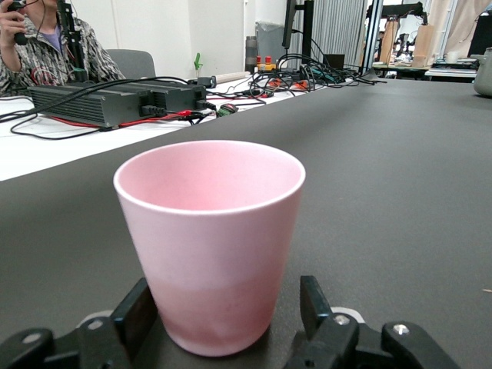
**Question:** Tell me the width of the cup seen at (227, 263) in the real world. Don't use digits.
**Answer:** Six centimetres.

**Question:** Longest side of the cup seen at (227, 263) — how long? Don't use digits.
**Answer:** Ten centimetres.

